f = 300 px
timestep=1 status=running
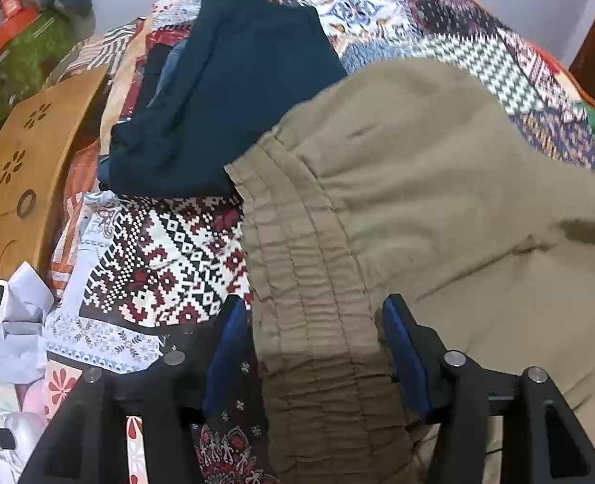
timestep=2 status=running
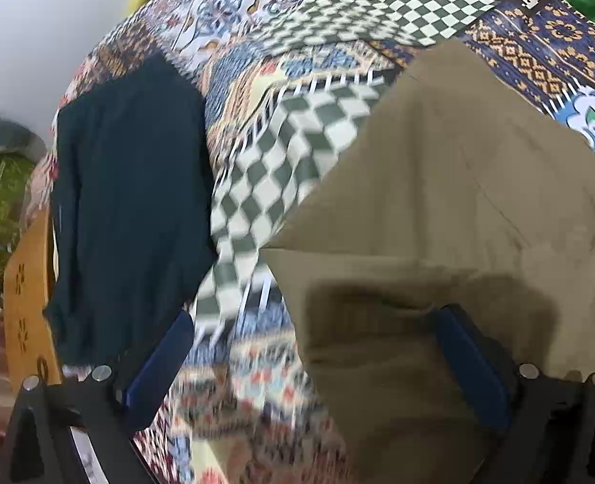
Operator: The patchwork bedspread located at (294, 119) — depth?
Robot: 5.9 inches
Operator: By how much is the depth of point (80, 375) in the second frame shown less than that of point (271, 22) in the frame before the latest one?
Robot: 2.9 inches
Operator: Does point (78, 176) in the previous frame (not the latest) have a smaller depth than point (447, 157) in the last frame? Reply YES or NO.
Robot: NO
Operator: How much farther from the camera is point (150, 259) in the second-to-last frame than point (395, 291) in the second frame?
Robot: 6.1 inches
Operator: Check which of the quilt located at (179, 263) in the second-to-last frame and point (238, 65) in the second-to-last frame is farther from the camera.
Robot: point (238, 65) in the second-to-last frame
